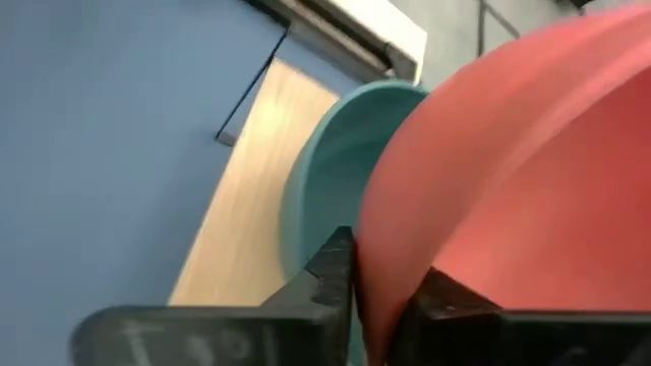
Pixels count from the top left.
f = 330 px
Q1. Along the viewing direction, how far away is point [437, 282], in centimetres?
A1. 6.8 cm

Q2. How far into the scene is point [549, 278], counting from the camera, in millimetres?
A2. 141 mm

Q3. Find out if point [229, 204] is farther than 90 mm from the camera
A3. Yes

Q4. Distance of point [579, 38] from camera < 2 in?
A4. No

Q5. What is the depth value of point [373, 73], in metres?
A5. 0.503 m

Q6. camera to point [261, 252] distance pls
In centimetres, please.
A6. 17.5 cm

